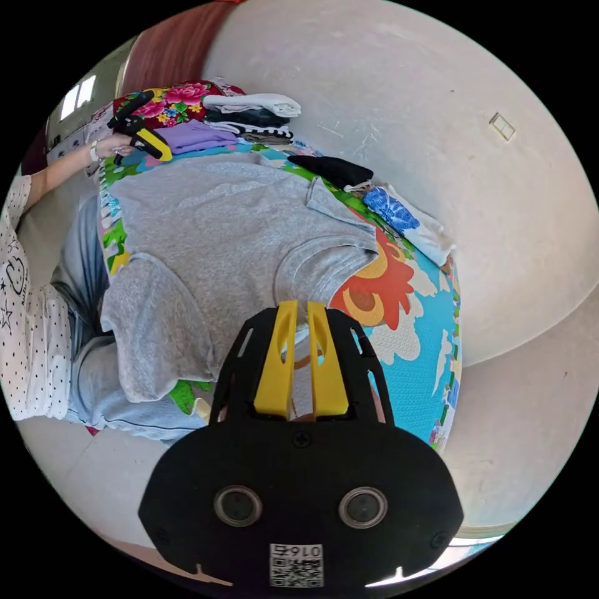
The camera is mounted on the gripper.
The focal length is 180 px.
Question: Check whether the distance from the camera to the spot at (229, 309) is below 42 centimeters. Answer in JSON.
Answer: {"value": true}

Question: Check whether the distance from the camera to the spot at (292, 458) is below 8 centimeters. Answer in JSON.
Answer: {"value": true}

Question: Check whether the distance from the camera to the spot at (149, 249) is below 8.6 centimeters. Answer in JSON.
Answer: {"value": false}

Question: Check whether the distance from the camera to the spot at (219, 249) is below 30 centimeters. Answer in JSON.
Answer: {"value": true}

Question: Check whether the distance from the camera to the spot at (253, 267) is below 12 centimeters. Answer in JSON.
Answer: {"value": false}

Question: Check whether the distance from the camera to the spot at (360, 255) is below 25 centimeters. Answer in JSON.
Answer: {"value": false}

